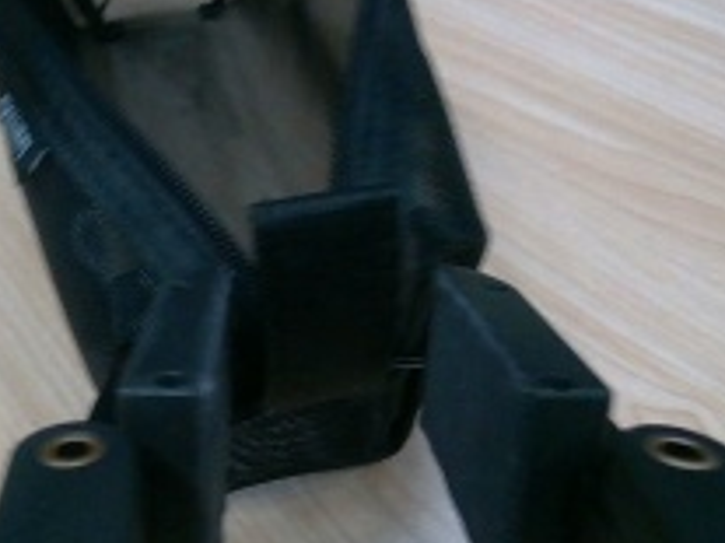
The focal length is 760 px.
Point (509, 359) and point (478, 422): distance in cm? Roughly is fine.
Close to 1 cm.
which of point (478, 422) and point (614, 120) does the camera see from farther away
Point (614, 120) is further away.
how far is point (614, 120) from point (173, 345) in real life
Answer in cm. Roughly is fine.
I'd say 21 cm.
